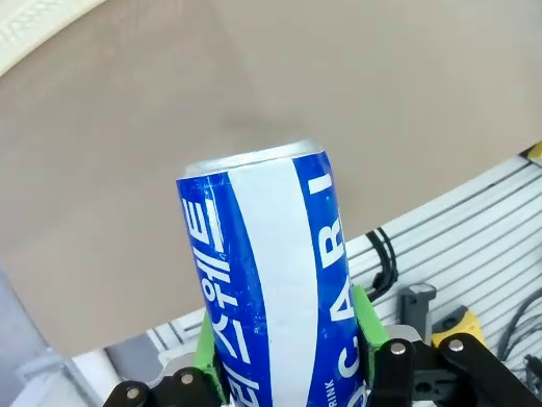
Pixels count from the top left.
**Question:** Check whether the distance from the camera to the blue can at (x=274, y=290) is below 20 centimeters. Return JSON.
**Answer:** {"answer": true}

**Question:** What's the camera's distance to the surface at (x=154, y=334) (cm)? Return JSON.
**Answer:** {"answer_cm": 54.2}

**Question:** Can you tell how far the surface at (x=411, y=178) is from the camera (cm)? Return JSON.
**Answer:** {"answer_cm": 40.3}

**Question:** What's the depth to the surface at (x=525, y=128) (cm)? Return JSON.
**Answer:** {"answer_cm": 39.3}

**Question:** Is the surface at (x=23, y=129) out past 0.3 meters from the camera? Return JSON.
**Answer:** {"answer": true}

